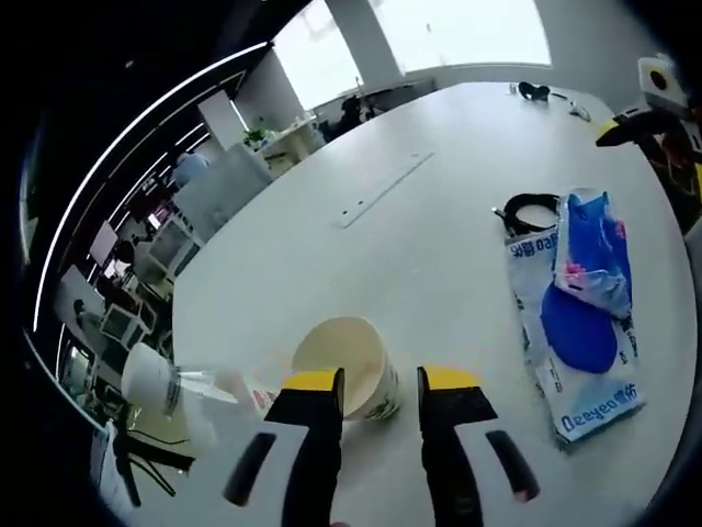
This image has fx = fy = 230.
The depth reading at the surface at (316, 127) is 217.7 centimetres.
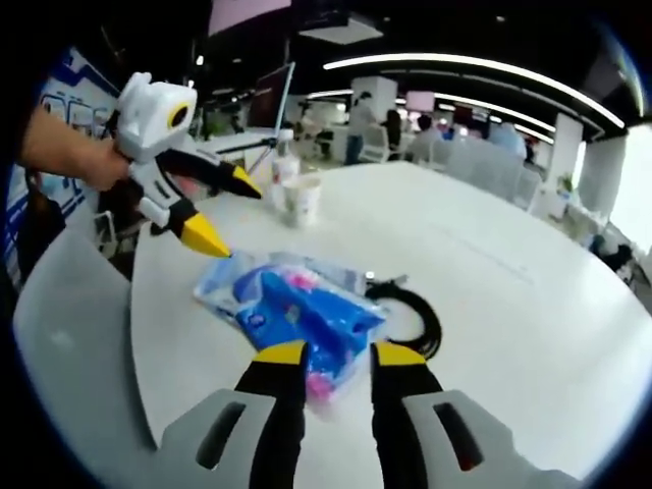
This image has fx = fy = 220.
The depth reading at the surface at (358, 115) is 310.7 centimetres.
